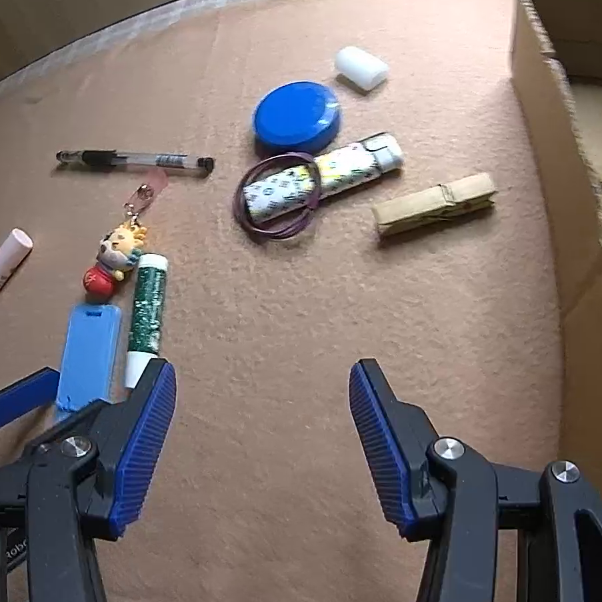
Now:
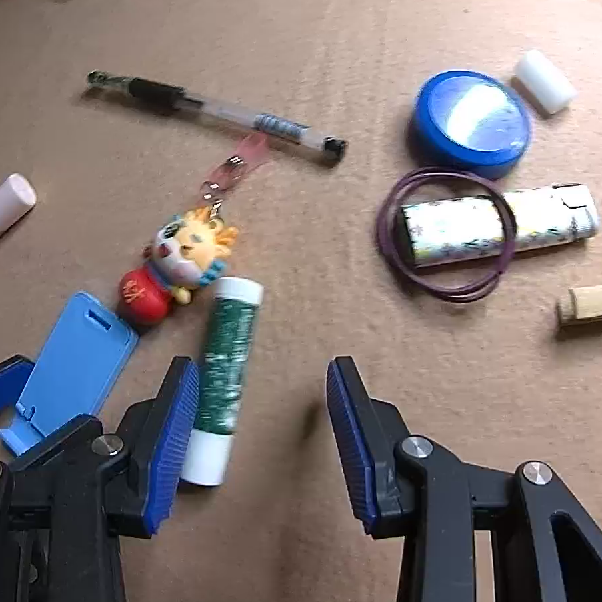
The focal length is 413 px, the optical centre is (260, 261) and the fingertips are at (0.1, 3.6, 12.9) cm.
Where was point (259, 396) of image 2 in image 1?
[170, 328]
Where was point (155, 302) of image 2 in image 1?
[103, 282]
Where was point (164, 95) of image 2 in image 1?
[104, 158]
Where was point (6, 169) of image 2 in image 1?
[9, 227]
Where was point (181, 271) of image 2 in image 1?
[113, 258]
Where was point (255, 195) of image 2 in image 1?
[161, 206]
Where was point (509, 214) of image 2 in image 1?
[315, 170]
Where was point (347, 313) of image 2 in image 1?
[217, 264]
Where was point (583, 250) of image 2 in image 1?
[399, 179]
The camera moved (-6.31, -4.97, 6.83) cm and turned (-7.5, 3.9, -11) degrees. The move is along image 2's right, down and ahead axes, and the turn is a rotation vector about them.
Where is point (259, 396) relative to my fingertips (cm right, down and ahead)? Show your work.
Same point in image 1: (170, 328)
Lens distortion: small
Without the rotation = (170, 328) rotated by (7.5, -3.9, 11) degrees = (135, 253)
Parallax in y = 253 - 396 = -143 px
Pixels from centre = 253 - 261 = -8 px
Depth = (focal length × move down - pixels from centre × move ahead) / parallax = (413 × (-4.97) - (-8) × 6.83) / (-143) = (-2052.61 - (-54.64)) / (-143) = -1997.97 / (-143) = 14.0 cm
Right of the camera = (x - centre x) × depth / focal length = (259 - 260) × 14.0 / 413 = 0.0 cm
Down from the camera = (y - centre y) × depth / focal length = (396 - 261) × 14.0 / 413 = 4.6 cm
Offset = (right, down, depth) - fingertips = (0.0, 4.6, 14.0) - (0.1, 3.6, 12.9) = (-0.1, 1.0, 1.1) cm
If I closed now, would that point be between the fingertips? maybe
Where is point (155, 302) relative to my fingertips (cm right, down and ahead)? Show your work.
Same point in image 1: (103, 282)
Lens distortion: small
Without the rotation = (103, 282) rotated by (7.5, -3.9, 11) degrees = (73, 194)
Parallax in y = 194 - 302 = -108 px
Pixels from centre = 194 - 261 = -67 px
Depth = (focal length × move down - pixels from centre × move ahead) / parallax = (413 × (-4.97) - (-67) × 6.83) / (-108) = (-2052.61 - (-457.61)) / (-108) = -1595 / (-108) = 14.8 cm
Right of the camera = (x - centre x) × depth / focal length = (155 - 260) × 14.8 / 413 = -3.8 cm
Down from the camera = (y - centre y) × depth / focal length = (302 - 261) × 14.8 / 413 = 1.5 cm
Offset = (right, down, depth) - fingertips = (-3.8, 1.5, 14.8) - (0.1, 3.6, 12.9) = (-3.9, -2.1, 1.9) cm
If I closed now, would that point be between the fingertips? no
